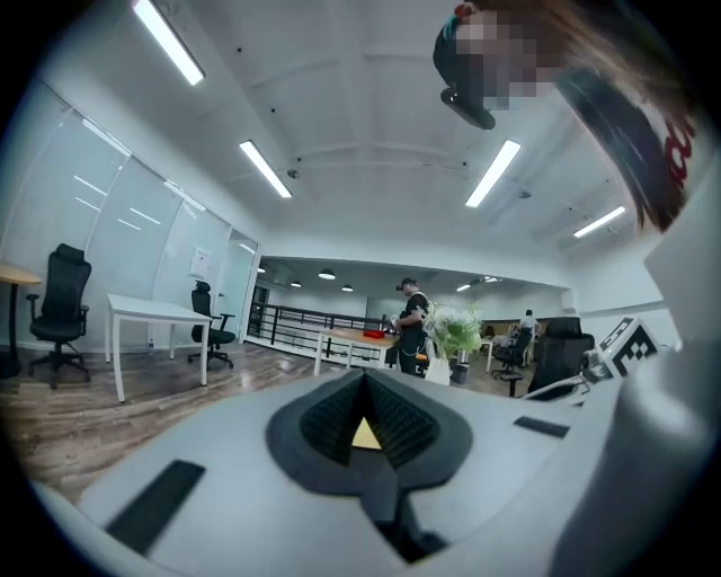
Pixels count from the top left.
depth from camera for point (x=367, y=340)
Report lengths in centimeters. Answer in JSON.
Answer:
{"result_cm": 197.7}
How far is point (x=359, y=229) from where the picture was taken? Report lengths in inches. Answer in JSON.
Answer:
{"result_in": 134.3}
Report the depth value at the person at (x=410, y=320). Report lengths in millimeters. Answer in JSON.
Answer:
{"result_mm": 1868}
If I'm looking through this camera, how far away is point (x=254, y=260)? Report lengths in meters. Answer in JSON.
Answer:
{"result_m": 3.356}
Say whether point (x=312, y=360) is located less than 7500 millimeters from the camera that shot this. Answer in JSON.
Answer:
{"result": true}
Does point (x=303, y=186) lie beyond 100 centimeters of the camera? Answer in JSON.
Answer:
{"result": true}
